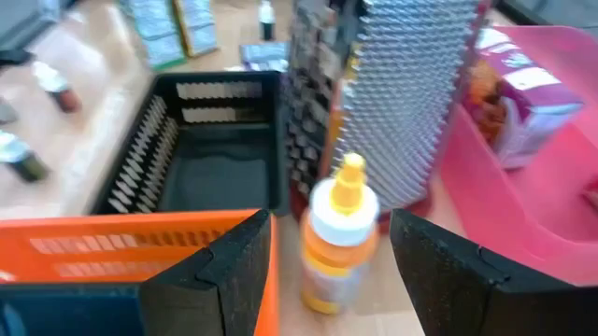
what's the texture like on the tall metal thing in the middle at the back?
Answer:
its silvery surface is covered in lots of small raised bumps or holes, like a grater.
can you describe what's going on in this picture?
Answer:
a dark two-fingered gripper is reaching toward a bottle with a white cap and a yellow tip. around it are an orange basket, a black basket, a pink bin with a purple package in it, and a silvery grater-like object. a few other small items are scattered in the blurry background.
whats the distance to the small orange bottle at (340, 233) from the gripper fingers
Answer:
2.0 centimeters.
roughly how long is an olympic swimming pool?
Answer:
50 metres
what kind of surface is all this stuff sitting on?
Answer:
it's all on a light, tan-coloured tabletop that looks like wood.
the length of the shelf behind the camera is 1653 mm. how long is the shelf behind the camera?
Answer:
1653 mm
